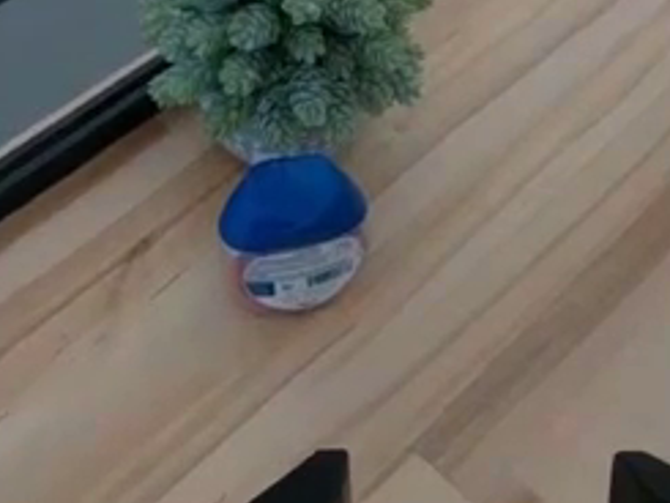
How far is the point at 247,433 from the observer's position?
0.445 metres

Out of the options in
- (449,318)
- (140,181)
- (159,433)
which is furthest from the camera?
(140,181)

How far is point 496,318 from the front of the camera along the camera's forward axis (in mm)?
482

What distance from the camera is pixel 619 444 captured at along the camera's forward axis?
0.445 meters

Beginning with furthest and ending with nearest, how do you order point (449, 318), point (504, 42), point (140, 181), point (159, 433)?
point (504, 42) > point (140, 181) > point (449, 318) > point (159, 433)

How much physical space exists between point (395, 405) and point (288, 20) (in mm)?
196

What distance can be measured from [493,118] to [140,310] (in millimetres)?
243

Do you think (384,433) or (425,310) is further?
(425,310)

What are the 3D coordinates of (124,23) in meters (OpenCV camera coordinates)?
(-0.392, -0.426, 1.764)

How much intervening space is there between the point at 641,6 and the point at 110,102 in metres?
0.357

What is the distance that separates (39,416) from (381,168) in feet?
0.771

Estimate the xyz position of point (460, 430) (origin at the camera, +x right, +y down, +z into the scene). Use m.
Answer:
(0.065, 0.093, 0.448)

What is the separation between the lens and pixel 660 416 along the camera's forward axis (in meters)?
0.453

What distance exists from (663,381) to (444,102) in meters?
0.218

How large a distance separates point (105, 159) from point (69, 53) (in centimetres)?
128.1

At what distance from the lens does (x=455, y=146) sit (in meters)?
0.543

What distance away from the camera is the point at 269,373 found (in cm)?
46.3

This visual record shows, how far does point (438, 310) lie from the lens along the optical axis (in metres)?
0.484

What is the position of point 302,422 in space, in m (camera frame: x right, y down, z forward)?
(-0.016, 0.087, 0.448)

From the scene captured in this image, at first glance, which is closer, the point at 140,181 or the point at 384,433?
the point at 384,433

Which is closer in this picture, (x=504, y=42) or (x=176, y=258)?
(x=176, y=258)

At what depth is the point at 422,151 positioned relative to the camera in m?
0.540

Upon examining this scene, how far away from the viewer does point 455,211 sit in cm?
51.8
